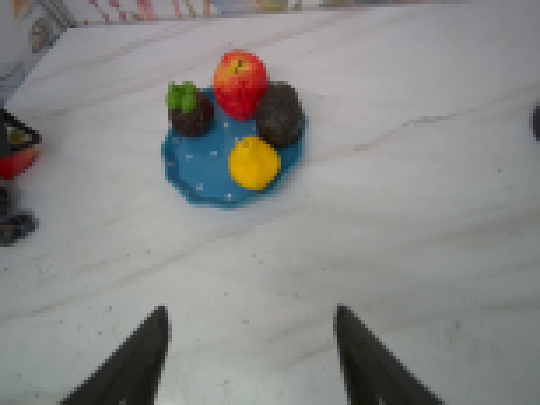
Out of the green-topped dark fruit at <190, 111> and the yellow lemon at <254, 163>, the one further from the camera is the green-topped dark fruit.
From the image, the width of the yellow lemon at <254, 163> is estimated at 2.1 inches.
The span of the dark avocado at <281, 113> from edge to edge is 2.1 inches.
